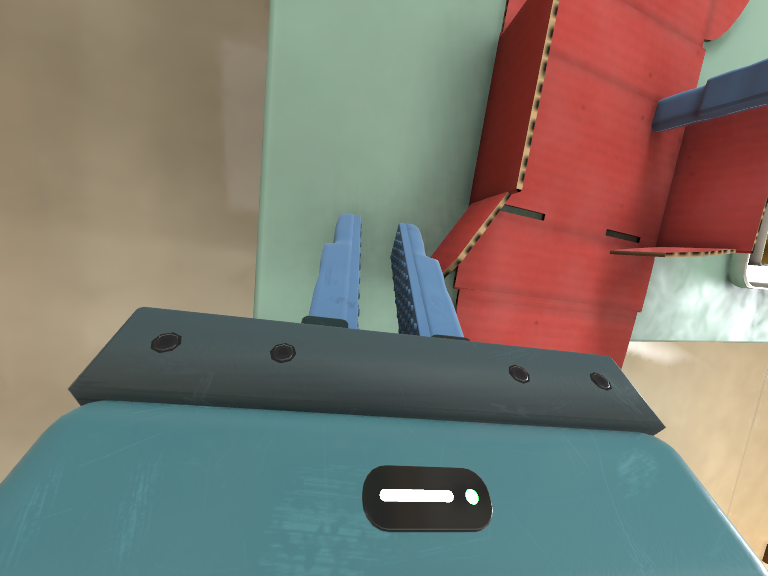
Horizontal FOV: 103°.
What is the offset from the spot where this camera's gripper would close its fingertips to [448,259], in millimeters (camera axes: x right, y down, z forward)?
(36, 11, 2)

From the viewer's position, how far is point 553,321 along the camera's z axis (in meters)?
0.221

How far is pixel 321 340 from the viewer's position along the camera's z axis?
0.063m

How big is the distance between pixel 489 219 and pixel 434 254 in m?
0.044

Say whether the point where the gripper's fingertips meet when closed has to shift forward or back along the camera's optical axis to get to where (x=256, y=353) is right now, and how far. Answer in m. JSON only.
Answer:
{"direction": "back", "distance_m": 0.093}

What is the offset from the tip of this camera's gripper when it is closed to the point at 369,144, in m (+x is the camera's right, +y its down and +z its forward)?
(-0.004, -0.053, 0.015)

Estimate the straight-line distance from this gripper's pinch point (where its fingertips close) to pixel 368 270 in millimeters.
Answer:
31

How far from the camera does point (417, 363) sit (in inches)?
2.50

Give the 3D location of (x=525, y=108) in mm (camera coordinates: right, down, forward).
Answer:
(64, -81, 137)

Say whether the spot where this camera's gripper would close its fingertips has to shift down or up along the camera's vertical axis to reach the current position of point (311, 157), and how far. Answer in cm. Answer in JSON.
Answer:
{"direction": "up", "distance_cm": 4.3}

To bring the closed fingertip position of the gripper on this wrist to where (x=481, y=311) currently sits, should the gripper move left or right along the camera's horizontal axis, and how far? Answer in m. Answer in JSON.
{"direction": "right", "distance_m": 0.068}

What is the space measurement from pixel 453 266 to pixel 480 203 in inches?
1.84

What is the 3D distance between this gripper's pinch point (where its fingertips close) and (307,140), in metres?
0.062

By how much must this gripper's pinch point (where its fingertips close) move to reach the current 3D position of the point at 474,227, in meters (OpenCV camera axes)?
(0.049, -0.005, -0.001)

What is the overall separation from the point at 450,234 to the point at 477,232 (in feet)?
0.120

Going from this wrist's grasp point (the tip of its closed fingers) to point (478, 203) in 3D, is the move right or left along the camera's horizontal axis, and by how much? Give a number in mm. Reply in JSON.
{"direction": "right", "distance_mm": 57}

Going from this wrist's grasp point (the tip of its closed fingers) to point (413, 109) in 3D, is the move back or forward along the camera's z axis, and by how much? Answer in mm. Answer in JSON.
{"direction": "forward", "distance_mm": 20}

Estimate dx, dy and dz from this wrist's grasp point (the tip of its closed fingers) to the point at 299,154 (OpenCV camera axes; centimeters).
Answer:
(-4.0, -4.4, 0.6)

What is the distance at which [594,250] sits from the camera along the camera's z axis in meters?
0.222

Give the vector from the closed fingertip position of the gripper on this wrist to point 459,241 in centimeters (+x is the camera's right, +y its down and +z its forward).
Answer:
(4.3, 0.1, 0.6)
